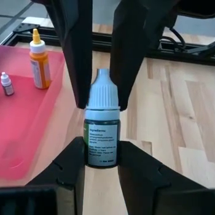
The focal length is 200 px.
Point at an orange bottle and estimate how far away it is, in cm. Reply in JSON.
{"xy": [38, 61], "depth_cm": 37.4}
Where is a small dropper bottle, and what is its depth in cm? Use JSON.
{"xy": [101, 123], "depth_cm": 9.4}
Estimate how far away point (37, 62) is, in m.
0.375
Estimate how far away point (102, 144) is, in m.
0.094
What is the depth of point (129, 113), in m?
0.381
